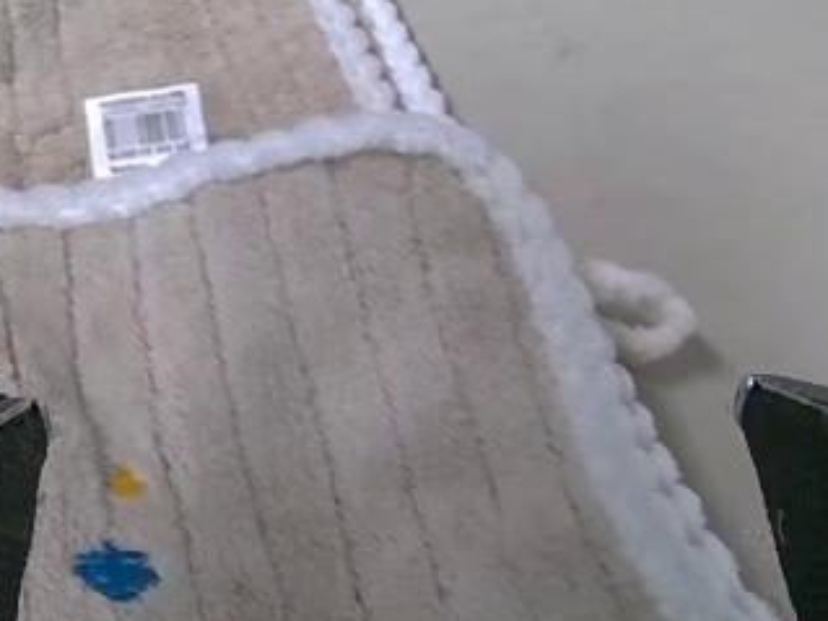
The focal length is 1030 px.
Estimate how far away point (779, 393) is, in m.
0.096
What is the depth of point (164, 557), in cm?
15.9
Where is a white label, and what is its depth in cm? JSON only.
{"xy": [138, 128], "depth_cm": 21.9}
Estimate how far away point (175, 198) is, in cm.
19.8
